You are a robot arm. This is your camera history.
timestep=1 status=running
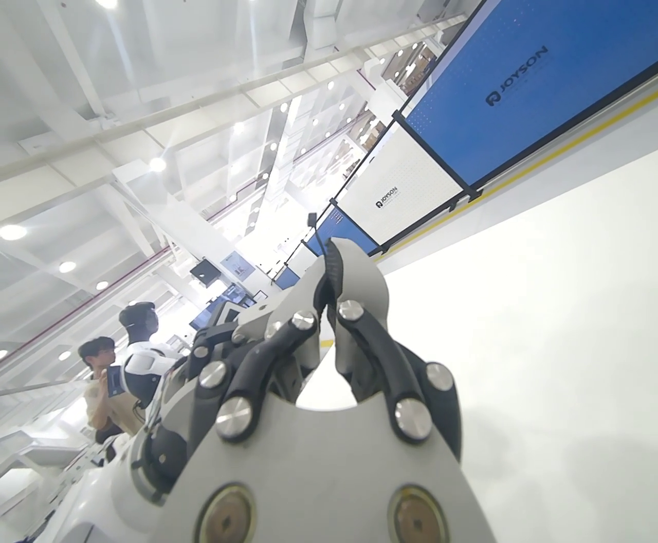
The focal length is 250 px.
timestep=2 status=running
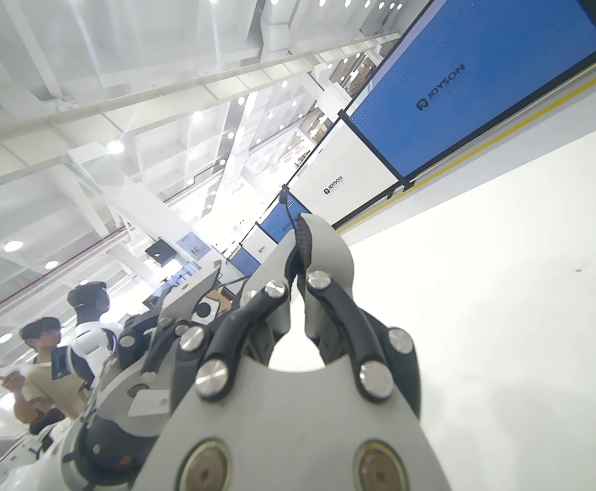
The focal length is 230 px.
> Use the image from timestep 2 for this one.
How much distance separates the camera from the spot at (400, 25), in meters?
Its depth is about 9.7 meters.
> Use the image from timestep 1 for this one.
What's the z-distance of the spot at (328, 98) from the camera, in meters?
That's 8.9 meters.
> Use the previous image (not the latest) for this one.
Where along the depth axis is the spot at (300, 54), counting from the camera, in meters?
The spot at (300, 54) sits about 7.8 meters away.
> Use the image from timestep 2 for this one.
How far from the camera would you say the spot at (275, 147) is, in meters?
About 9.0 meters.
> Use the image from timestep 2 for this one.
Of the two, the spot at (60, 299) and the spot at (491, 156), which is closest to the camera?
The nearer one is the spot at (491, 156).
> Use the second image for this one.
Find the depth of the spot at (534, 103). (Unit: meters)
1.6 meters from the camera.
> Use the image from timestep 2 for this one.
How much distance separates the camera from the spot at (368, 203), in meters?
2.8 meters, roughly.
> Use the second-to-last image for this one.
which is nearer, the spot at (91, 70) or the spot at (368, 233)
The spot at (368, 233) is closest.
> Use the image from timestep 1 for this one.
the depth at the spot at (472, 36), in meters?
About 1.7 meters from the camera.
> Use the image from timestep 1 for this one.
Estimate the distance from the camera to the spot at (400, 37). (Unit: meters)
About 9.7 meters.
